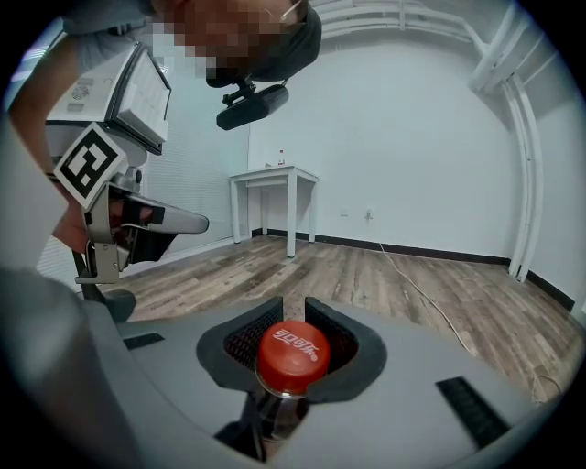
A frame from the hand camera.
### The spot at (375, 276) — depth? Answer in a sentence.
Its depth is about 0.8 meters.

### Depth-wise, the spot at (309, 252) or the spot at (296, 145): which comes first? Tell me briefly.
Should be the spot at (309, 252).

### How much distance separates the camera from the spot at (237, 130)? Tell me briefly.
Approximately 1.4 meters.

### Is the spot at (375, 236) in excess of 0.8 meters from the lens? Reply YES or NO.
YES.

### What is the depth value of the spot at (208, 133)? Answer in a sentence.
The camera is 1.1 meters from the spot at (208, 133).

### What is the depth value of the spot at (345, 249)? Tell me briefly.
Estimated at 1.4 meters.

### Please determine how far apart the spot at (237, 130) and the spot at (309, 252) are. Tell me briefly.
Best guess: 1.6 meters.

